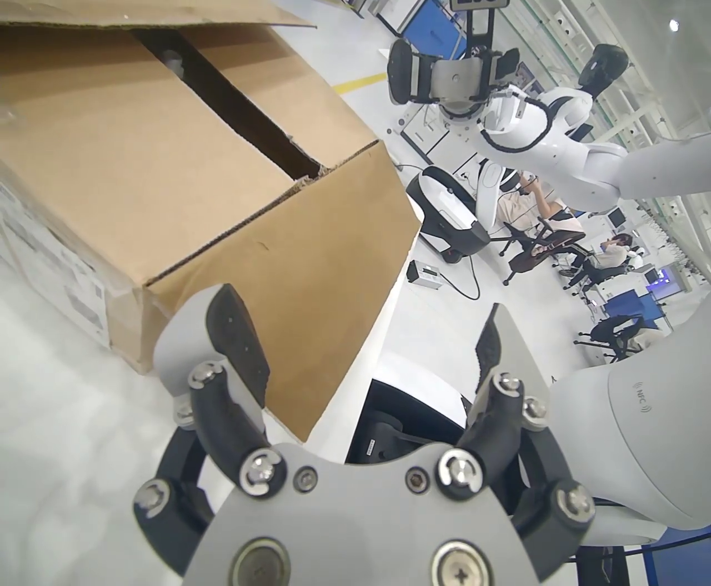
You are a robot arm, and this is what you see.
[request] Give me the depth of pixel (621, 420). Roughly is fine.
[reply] I'd estimate 31 centimeters.
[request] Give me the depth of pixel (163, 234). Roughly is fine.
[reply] I'd estimate 12 centimeters.
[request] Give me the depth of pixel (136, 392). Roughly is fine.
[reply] I'd estimate 21 centimeters.
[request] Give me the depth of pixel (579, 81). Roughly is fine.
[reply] I'd estimate 139 centimeters.
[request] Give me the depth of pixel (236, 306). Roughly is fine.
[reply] I'd estimate 11 centimeters.
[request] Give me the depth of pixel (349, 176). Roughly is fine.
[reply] I'd estimate 24 centimeters.
